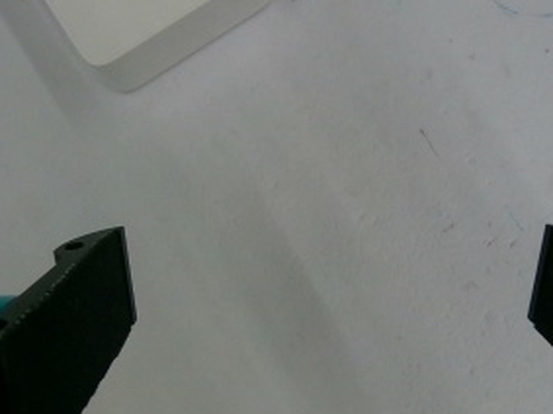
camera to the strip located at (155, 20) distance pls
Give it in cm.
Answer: 16.4
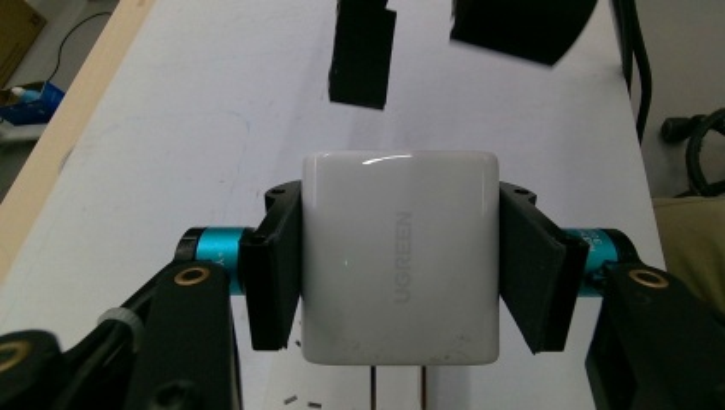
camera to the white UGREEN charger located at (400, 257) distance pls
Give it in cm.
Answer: 7.7
